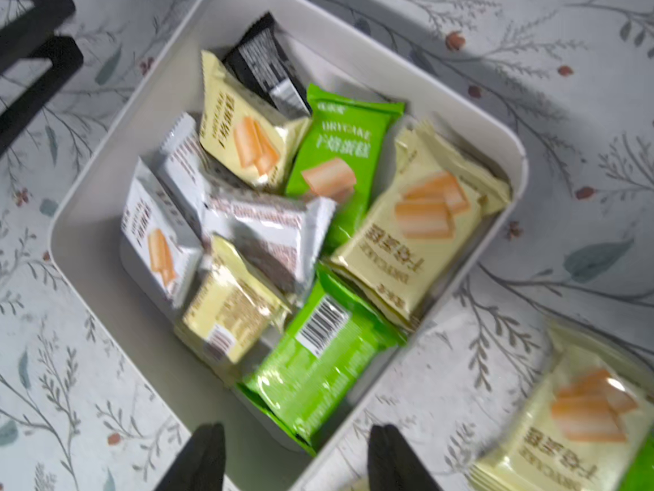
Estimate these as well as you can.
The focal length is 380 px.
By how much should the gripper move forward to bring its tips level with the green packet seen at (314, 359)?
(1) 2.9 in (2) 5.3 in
(1)
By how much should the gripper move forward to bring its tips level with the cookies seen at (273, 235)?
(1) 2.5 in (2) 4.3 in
(2)
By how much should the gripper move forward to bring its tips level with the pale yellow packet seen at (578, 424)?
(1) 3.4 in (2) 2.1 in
(2)
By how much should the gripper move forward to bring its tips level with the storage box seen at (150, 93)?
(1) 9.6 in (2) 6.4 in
(2)
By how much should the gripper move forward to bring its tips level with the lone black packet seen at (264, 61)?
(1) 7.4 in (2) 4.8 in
(1)
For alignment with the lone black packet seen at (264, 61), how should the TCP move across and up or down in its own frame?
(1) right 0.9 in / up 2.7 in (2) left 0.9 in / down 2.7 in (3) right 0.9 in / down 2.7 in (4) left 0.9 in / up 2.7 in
(4)
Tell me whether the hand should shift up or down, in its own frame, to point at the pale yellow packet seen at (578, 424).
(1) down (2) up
(1)
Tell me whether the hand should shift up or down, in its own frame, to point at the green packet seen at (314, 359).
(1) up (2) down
(2)
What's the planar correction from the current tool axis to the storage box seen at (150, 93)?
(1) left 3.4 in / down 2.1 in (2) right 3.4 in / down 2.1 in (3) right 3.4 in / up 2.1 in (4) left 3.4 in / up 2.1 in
(4)
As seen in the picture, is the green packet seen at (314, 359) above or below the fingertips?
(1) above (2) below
(1)
